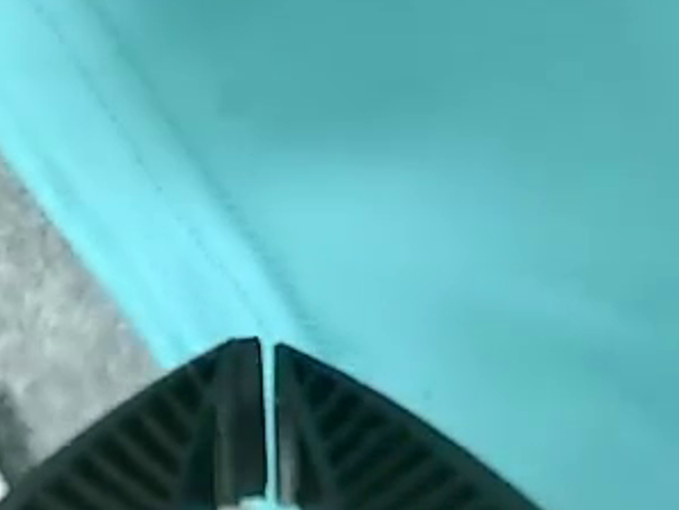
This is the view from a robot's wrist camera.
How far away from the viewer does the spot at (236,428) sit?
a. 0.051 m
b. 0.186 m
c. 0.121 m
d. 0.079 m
c. 0.121 m
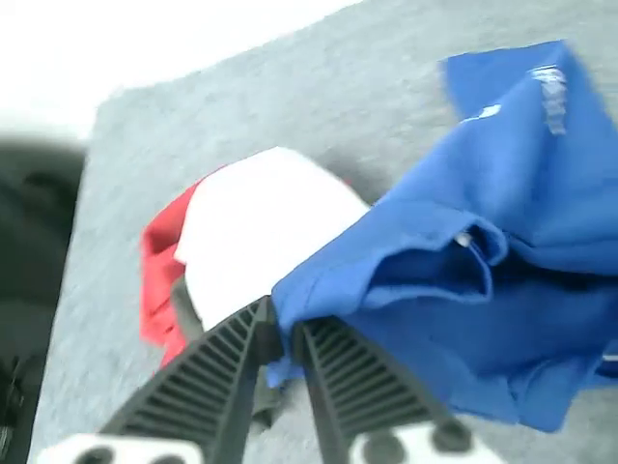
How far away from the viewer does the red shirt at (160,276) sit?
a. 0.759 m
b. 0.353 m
b. 0.353 m
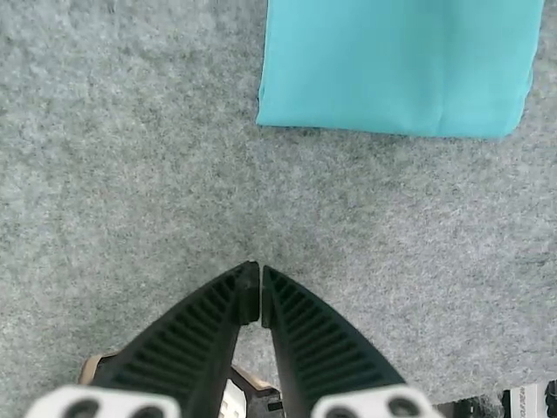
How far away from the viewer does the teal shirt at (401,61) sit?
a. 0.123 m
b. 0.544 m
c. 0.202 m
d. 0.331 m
c. 0.202 m
